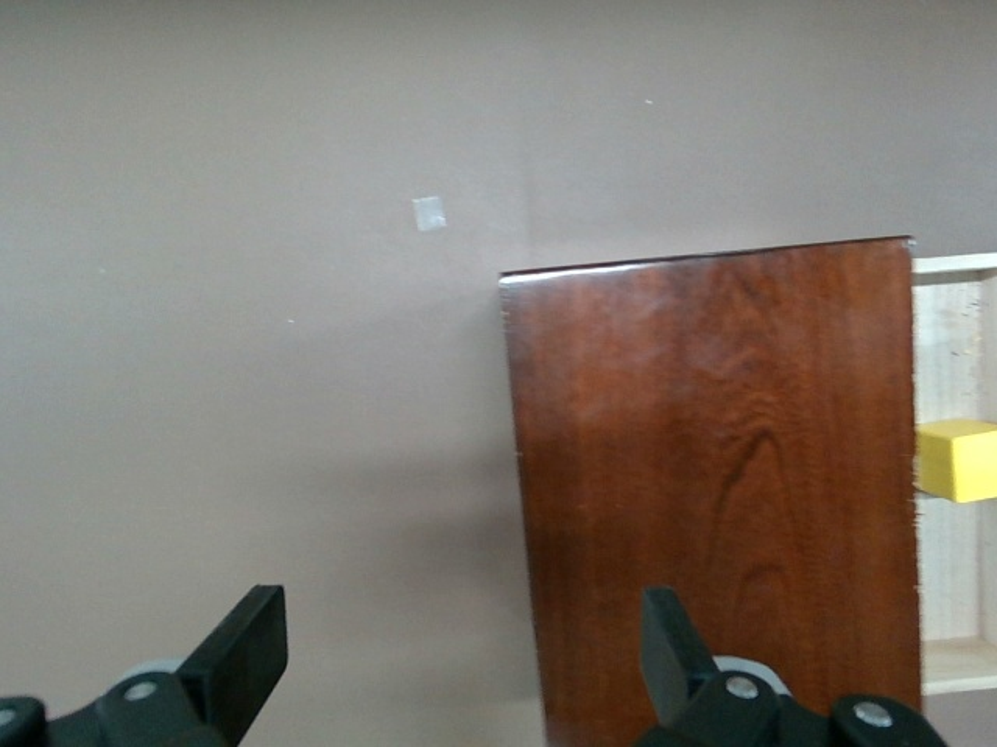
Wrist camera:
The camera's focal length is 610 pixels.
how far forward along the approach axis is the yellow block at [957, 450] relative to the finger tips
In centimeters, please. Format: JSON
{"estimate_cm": 26.3}
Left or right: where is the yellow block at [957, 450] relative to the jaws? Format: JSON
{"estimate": "right"}
